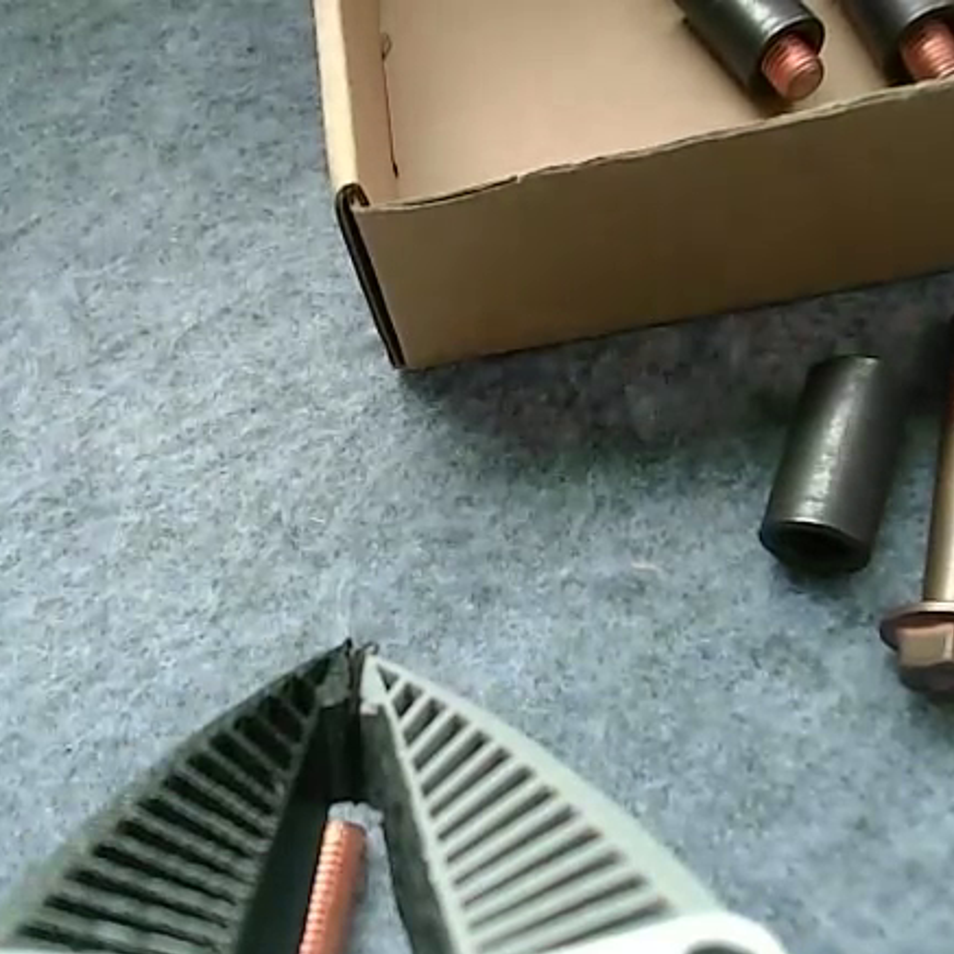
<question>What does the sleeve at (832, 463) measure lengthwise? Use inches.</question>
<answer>1.5 inches.</answer>
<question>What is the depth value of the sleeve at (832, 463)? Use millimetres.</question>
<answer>163 millimetres.</answer>
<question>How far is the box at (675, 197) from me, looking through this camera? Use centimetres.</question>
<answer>16.4 centimetres.</answer>
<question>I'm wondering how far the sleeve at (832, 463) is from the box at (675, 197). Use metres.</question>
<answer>0.051 metres.</answer>
